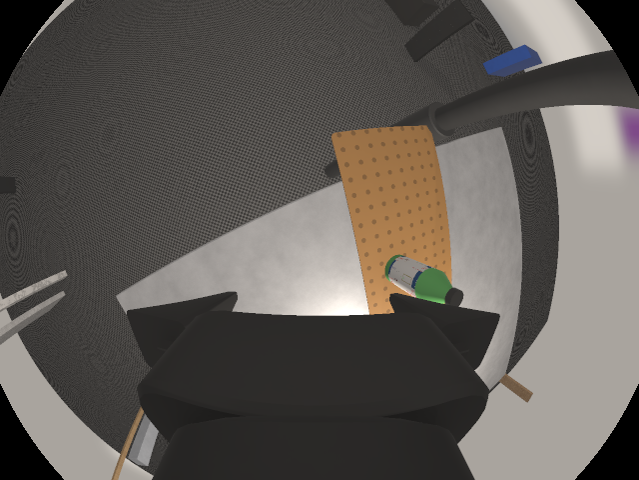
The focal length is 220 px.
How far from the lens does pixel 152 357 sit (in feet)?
0.21

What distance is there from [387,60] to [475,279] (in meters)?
1.67

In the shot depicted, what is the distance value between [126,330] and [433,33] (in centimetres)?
320.7

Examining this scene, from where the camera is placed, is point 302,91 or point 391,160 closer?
point 391,160

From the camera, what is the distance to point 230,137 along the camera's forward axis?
3.649 feet

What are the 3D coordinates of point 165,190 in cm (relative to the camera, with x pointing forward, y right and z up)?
(106.6, -93.4, 29.9)

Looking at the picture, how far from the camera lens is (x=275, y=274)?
38.2 centimetres

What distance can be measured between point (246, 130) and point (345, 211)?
3.478 ft

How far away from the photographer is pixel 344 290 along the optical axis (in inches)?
16.47

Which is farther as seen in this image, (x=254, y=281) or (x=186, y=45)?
(x=186, y=45)

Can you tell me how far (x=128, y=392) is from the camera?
1140 mm

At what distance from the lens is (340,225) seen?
1.297 ft

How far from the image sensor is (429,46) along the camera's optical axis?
40.86 inches

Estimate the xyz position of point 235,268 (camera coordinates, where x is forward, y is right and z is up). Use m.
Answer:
(0.363, -0.149, -0.050)

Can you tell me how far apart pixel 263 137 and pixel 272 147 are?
0.08 m

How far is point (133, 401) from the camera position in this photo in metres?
1.16

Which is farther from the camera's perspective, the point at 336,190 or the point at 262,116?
the point at 262,116
